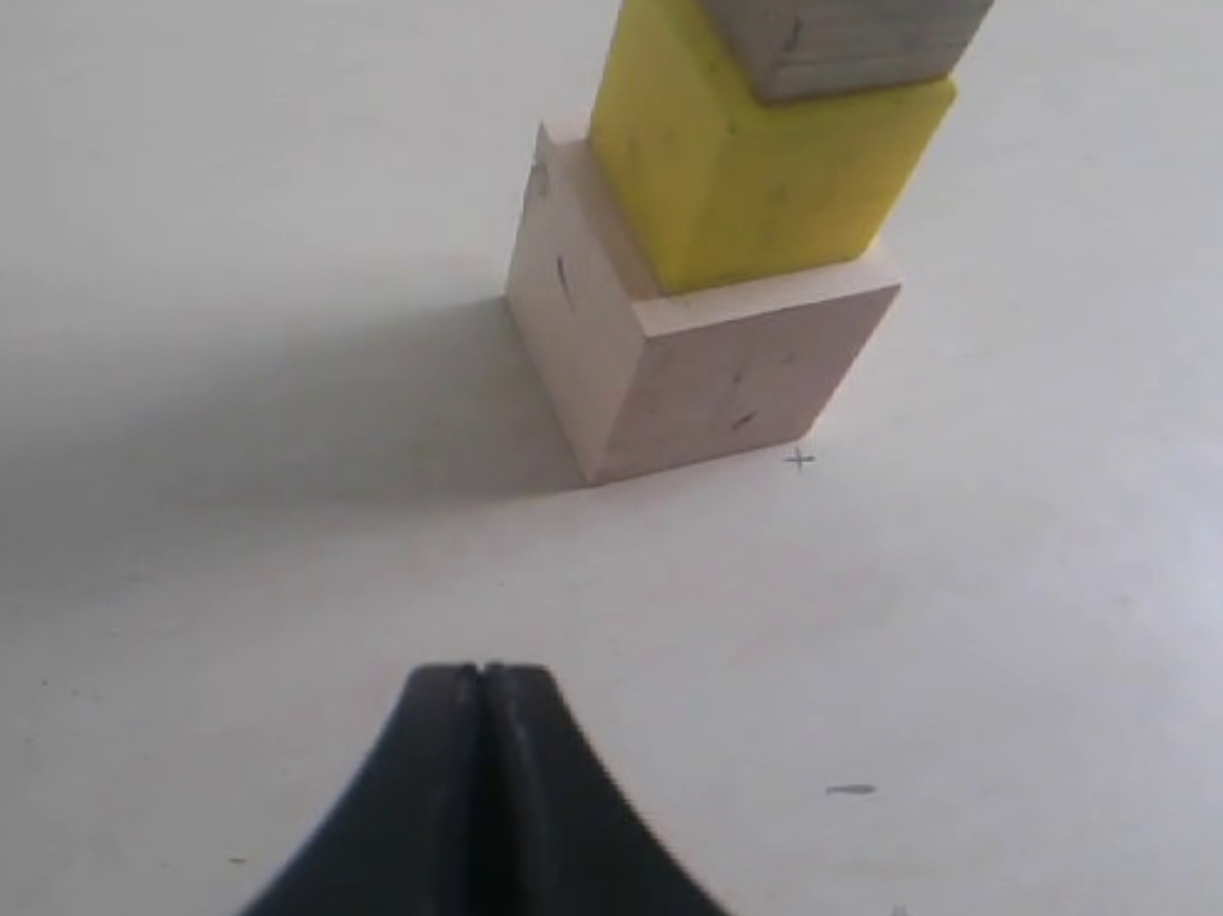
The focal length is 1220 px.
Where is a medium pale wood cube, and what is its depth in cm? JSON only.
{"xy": [663, 381], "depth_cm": 33.4}
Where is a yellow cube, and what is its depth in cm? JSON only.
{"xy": [735, 187], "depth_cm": 29.1}
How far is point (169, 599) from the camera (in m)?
0.339
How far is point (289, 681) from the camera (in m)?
0.330
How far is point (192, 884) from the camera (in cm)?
29.8
